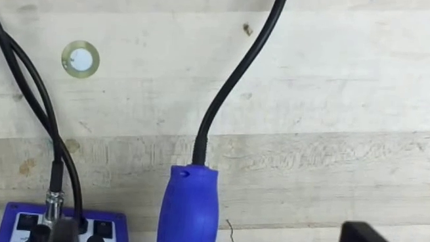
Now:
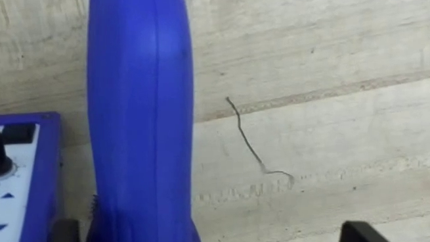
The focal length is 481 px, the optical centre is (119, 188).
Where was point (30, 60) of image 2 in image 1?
[114, 182]
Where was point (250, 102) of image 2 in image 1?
[240, 223]
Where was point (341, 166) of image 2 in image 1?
out of view
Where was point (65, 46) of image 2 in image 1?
[137, 178]
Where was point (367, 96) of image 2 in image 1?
[311, 231]
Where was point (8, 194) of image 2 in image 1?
out of view
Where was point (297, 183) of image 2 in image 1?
out of view
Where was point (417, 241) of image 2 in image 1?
out of view
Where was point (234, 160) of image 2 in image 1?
out of view
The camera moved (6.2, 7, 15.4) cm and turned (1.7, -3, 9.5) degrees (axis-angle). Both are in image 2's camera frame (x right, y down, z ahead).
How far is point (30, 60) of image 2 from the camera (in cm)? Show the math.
Match in image 1: (114, 182)
Lens distortion: small
Without the rotation = (114, 182) rotated by (-1.7, 3, -9.5) degrees = (139, 195)
Disparity in y = 195 - 60 = 135 px
Pixels from centre = 195 - 188 = 7 px
Depth = (focal length × move down - pixels from centre × move ahead) / disparity = (481 × 7 - 7 × 15.4) / 135 = (3367 - 107.8) / 135 = 3259.2 / 135 = 24.1 cm
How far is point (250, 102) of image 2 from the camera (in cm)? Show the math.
Match in image 1: (240, 223)
Lens distortion: small
Without the rotation = (240, 223) rotated by (-1.7, 3, -9.5) degrees = (273, 215)
Disparity in y = 215 - 102 = 113 px
Pixels from centre = 215 - 188 = 27 px
Depth = (focal length × move down - pixels from centre × move ahead) / disparity = (481 × 7 - 27 × 15.4) / 113 = (3367 - 415.8) / 113 = 2951.2 / 113 = 26.1 cm
